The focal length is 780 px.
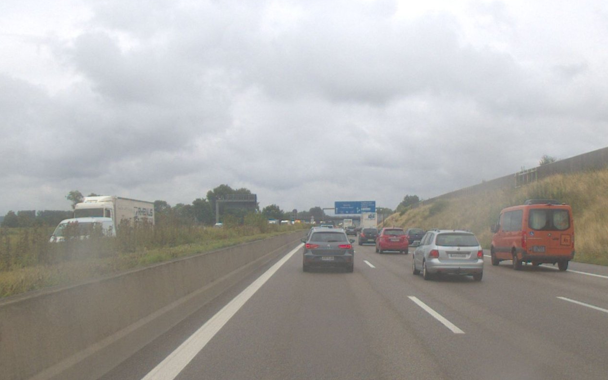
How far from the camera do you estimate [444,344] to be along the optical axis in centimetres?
1028

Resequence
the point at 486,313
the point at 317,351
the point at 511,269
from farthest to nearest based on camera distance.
the point at 511,269 > the point at 486,313 > the point at 317,351

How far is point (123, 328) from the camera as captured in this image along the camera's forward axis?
8919mm

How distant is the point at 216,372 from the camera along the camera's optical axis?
813cm

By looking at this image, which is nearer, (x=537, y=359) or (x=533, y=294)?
(x=537, y=359)

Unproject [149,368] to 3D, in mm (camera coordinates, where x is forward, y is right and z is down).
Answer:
(8424, -1663, 1830)

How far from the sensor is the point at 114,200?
6319 cm

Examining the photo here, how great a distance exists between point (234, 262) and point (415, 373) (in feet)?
43.2

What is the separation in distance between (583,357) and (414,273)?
1610 cm

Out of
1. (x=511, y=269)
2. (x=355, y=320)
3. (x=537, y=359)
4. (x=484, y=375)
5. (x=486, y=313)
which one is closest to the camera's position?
(x=484, y=375)

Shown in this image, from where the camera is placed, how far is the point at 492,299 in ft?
55.0

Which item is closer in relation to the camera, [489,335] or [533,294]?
[489,335]

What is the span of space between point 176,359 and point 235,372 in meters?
1.04

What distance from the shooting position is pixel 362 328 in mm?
11668

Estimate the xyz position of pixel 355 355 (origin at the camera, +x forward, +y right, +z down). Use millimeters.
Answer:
(9160, 611, 1862)

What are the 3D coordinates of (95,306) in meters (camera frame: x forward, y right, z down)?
(8.00, -2.12, 1.13)

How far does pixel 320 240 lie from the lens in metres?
24.6

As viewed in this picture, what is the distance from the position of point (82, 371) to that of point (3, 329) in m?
1.64

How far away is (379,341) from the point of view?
10404mm

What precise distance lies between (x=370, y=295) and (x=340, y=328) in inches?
229

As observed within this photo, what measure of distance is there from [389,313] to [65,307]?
25.6ft

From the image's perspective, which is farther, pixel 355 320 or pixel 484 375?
pixel 355 320

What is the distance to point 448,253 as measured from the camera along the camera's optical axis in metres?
21.1
